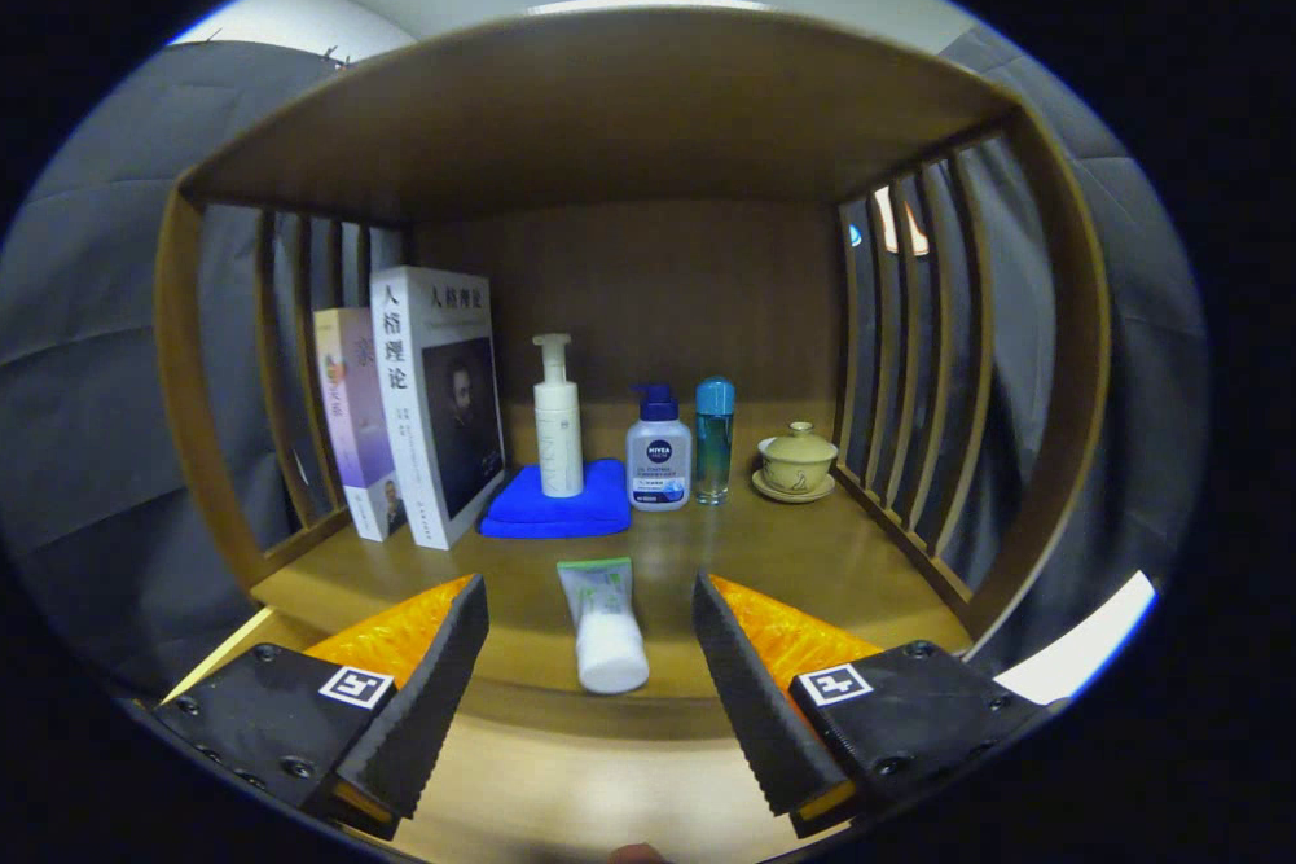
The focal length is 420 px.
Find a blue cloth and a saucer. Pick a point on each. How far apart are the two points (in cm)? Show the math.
Blue cloth: at (531, 516), depth ≈ 36.4 cm
Saucer: at (825, 486), depth ≈ 39.2 cm
Difference across the image ≈ 29.7 cm
Depth difference = 39.2 − 36.4 = 2.8 cm
Straight-line distance = √(difference across the image² + depth difference²) = √(29.7² + 2.8²) = 29.8 cm
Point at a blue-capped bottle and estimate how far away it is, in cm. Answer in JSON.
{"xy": [716, 393], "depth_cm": 38.2}
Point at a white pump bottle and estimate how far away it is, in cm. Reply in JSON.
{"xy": [554, 393], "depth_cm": 39.8}
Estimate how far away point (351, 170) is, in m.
0.247
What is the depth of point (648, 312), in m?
0.475
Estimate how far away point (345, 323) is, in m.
0.302
